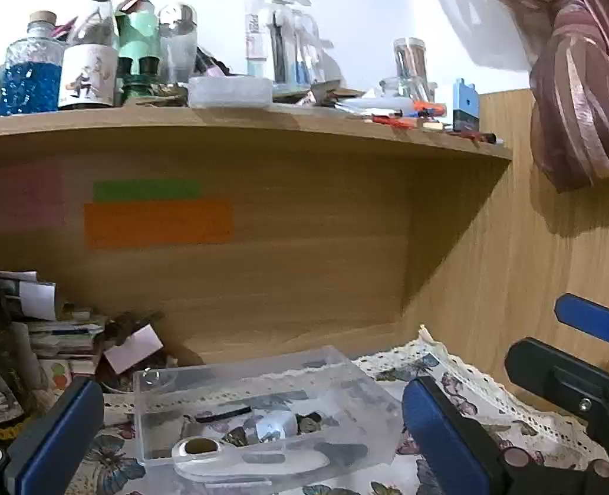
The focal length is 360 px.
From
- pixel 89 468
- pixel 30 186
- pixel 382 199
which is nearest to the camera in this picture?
pixel 89 468

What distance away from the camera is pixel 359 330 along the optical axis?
0.635 metres

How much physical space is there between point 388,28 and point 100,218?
1.948 ft

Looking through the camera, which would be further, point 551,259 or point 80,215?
point 80,215

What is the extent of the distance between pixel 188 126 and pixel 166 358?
324mm

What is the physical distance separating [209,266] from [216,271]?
0.041 ft

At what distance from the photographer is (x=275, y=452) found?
27.8 cm

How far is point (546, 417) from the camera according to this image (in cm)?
36.6

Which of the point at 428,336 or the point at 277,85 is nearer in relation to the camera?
the point at 277,85

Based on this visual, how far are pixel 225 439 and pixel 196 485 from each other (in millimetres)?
93

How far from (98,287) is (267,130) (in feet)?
1.062

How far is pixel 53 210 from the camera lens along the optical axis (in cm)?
39.2

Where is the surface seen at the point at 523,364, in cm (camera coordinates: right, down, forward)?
(8.8, 4.3, 11.8)

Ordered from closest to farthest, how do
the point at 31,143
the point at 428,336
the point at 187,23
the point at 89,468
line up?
1. the point at 31,143
2. the point at 89,468
3. the point at 187,23
4. the point at 428,336

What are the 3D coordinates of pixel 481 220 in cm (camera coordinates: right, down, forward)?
(25.9, -4.3, 48.5)

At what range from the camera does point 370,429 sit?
1.044ft

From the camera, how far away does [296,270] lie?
56.2cm

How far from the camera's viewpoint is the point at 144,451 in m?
0.251

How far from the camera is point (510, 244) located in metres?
0.439

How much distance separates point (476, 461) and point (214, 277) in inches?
18.67

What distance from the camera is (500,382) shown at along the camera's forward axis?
443mm

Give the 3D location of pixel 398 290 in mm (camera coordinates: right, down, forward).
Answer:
(175, 77, 655)

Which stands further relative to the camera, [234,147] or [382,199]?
[382,199]
